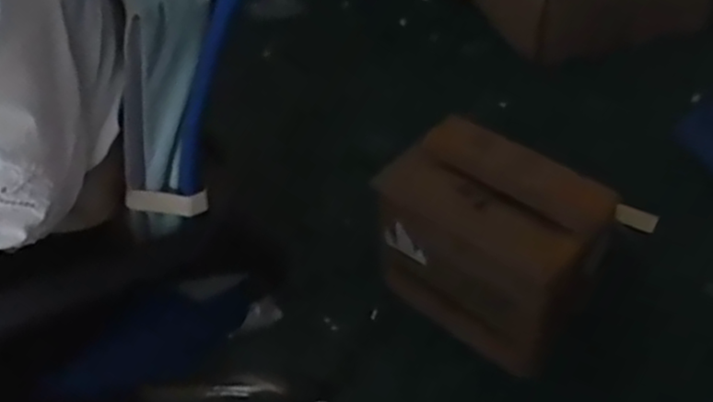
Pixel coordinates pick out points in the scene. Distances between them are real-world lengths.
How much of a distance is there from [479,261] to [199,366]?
0.515 meters

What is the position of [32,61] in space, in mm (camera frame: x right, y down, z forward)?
(-264, -114, 576)

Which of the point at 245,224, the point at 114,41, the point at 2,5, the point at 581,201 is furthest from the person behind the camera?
the point at 245,224

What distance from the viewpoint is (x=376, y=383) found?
1282 mm

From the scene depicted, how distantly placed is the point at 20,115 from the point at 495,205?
2.777 feet

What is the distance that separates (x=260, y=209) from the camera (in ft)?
4.773

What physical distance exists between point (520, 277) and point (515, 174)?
0.590 ft

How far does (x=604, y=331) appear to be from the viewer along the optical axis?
1394mm

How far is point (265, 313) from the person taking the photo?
141.6 centimetres

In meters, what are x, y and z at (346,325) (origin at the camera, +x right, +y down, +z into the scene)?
(-0.020, 0.257, 1.463)

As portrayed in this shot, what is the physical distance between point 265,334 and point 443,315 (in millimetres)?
341

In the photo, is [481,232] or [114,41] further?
[481,232]

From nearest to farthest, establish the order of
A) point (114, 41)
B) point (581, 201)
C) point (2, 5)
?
point (2, 5) → point (114, 41) → point (581, 201)

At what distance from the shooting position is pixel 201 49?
26.56 inches

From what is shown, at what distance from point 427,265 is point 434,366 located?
0.618 feet

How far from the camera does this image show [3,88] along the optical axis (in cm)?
56.7

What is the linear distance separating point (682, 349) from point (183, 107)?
109.1 centimetres

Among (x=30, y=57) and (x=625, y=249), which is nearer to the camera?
(x=30, y=57)

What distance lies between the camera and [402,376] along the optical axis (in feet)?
4.219

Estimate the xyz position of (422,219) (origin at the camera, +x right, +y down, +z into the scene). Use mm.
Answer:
(114, 33, 1219)

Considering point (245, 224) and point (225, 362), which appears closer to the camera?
point (225, 362)

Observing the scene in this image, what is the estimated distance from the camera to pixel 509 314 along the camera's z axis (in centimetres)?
125.8

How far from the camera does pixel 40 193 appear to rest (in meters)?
0.634
